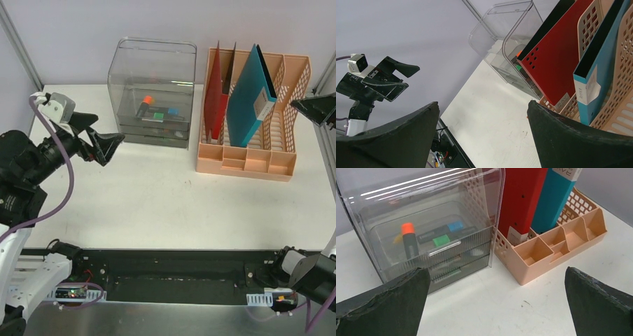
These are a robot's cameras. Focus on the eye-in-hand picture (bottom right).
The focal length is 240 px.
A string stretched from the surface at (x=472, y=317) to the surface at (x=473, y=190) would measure 29.4 centimeters.
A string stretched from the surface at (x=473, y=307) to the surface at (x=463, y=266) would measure 9.9 centimeters.
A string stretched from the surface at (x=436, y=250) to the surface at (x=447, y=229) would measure 4.9 centimeters.
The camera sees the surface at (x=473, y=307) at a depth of 56.4 centimeters.
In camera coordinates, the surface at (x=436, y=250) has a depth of 45.9 centimeters.
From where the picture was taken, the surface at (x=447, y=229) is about 44.2 centimeters away.
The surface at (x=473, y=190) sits 40.7 centimeters from the camera.
